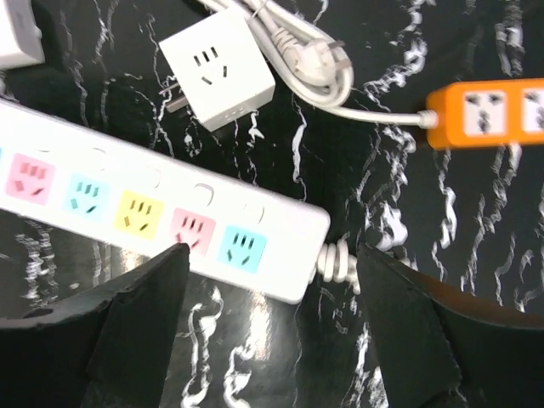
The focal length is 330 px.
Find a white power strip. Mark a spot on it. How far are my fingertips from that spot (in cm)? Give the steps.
Where the fingertips would meet: pixel (271, 251), depth: about 14.9 cm
White power strip: pixel (83, 182), depth: about 25.1 cm
Forward = object depth - fingertip depth = 25.1 - 14.9 = 10.2 cm
Right of the fingertips: about -14.4 cm
Down from the fingertips: about -3.9 cm
Straight-line distance = sqrt(forward^2 + right^2 + down^2) = sqrt(10.2^2 + (-14.4)^2 + (-3.9)^2) = 18.1 cm
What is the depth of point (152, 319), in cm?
10.6
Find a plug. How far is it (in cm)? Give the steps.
Location: (214, 57)
Edges: (181, 88), (259, 49)
Size in pixels = sqrt((259 - 181)^2 + (88 - 49)^2) = 87 px
Real size: about 5.9 cm
Distance = focal length * real size / size in pixels = 330 * 5.9 / 87 = 22.4 cm
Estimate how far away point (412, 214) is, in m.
0.300
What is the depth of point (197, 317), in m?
0.299
